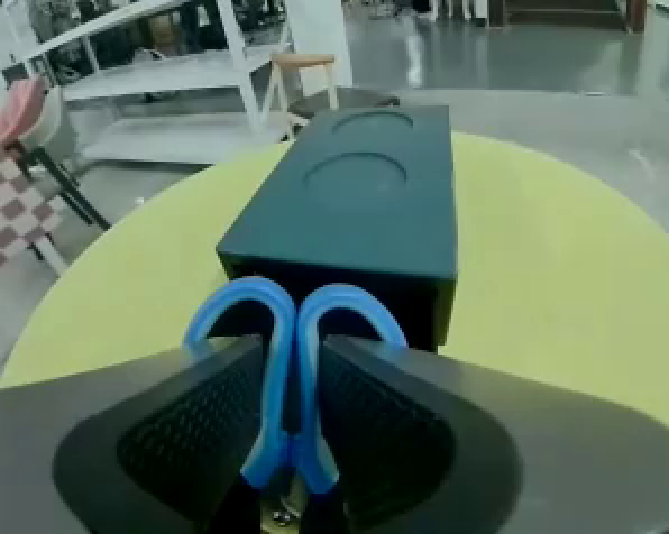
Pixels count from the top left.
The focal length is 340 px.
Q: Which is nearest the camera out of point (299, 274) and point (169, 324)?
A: Point (299, 274)
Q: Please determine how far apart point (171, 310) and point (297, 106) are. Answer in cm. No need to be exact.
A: 123 cm
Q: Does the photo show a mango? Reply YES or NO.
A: NO
